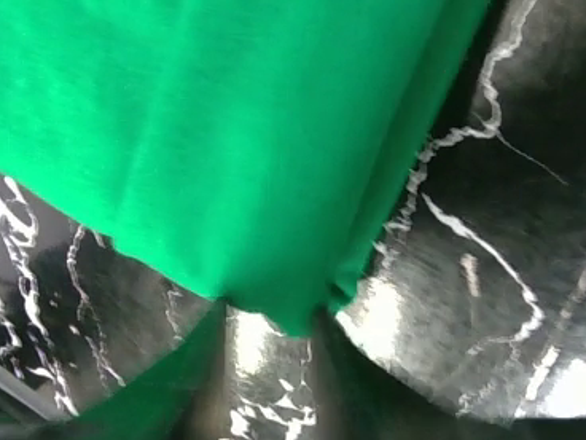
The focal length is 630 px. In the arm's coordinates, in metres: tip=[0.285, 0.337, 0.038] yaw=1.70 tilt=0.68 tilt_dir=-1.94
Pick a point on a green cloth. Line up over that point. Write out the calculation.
Green cloth: pixel (201, 42)
Going straight down, the gripper lands at: (276, 305)
Error right in the picture ≈ -0.019 m
Error up in the picture ≈ 0.061 m
Picture right, in the arm's axes = (cos(yaw), sin(yaw)) = (cos(1.70), sin(1.70)) = (-0.129, 0.992)
Picture up, in the arm's axes = (-sin(yaw), cos(yaw)) = (-0.992, -0.129)
Move = error right × picture right + error up × picture up = -0.019 × (-0.129, 0.992) + 0.061 × (-0.992, -0.129) = (-0.058, -0.027) m
Goal = tip + move = (0.285, 0.337) + (-0.058, -0.027) = (0.227, 0.310) m
Length of the move = √((-0.058)² + (-0.027)²) = 0.064 m
Already lined up (within 0.02 m)? 0.064 ≥ 0.02, so no
